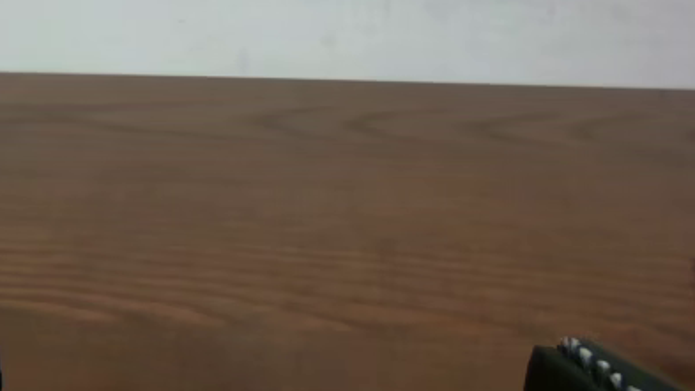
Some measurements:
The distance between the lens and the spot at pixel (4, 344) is 29.0 cm.
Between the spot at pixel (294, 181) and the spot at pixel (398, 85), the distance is 21.7 cm.
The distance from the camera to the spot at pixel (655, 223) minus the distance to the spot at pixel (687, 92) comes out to -20.6 cm.
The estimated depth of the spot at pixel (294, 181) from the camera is 44.7 cm.
